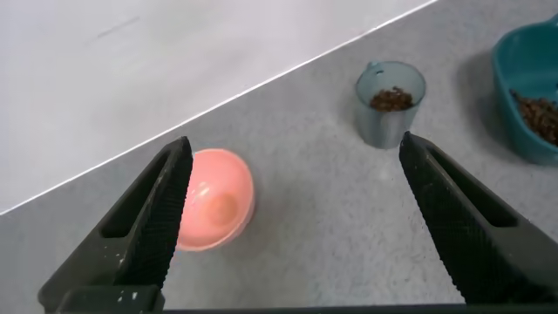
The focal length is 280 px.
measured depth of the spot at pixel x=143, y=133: 55.4 centimetres
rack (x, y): Not in the image
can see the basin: Yes
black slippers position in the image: Not in the image
